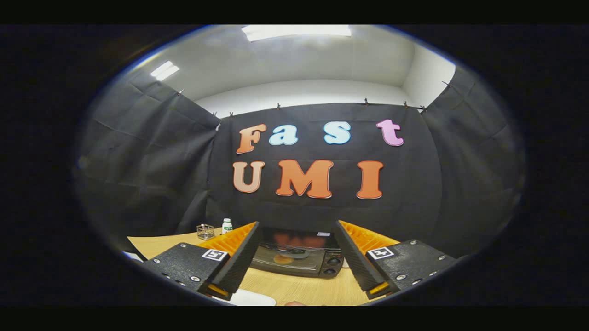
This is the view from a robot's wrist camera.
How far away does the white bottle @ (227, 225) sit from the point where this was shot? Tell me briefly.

In camera coordinates, the white bottle @ (227, 225) has a depth of 71.8 cm.

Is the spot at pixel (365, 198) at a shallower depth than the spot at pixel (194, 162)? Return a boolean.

true

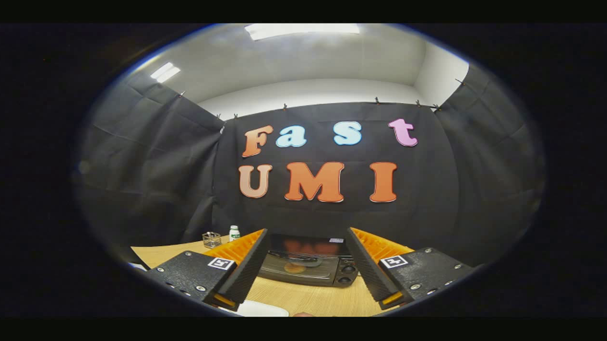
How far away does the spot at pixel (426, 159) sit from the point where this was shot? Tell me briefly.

In camera coordinates, the spot at pixel (426, 159) has a depth of 87.7 cm.

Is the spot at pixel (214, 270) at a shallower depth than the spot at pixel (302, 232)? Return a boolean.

true

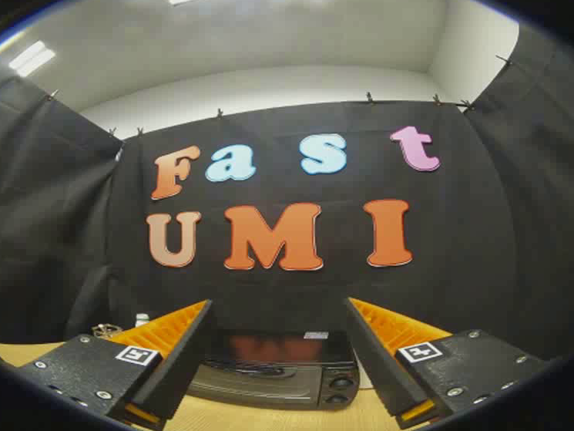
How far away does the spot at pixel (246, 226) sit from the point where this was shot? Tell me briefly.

In camera coordinates, the spot at pixel (246, 226) has a depth of 104.7 cm.

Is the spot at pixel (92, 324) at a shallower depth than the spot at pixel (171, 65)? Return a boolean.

true

